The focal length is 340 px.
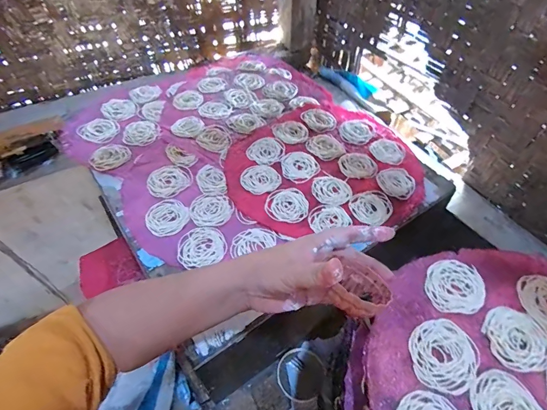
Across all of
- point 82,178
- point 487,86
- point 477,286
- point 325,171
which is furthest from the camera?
point 82,178

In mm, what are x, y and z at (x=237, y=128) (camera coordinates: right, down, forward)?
(-72, -154, 692)

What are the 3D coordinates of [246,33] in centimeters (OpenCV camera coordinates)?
(-8.5, -54.0, 108.2)

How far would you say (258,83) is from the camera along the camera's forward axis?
0.808 meters

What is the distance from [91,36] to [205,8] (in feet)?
1.028

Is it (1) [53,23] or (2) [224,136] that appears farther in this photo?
(1) [53,23]

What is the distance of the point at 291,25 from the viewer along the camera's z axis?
106.0 centimetres

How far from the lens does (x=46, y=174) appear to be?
2.996 feet

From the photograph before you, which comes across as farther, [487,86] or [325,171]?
[487,86]

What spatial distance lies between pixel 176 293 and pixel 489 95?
0.722 metres

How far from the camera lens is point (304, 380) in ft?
2.020

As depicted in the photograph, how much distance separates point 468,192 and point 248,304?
0.690 m

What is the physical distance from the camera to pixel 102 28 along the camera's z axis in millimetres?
903

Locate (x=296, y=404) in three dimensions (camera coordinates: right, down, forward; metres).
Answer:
(0.041, 0.348, 0.593)

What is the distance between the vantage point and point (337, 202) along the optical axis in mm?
571

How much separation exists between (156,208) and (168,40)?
2.098ft

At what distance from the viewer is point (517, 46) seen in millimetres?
609

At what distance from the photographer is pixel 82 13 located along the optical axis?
2.832ft

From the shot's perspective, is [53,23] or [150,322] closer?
[150,322]

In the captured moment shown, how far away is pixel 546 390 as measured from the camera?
1.071 ft

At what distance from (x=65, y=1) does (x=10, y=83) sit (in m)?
0.244

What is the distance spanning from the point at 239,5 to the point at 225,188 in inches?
27.68

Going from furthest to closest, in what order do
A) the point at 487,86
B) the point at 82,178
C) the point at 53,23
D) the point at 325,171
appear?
the point at 82,178 → the point at 53,23 → the point at 487,86 → the point at 325,171
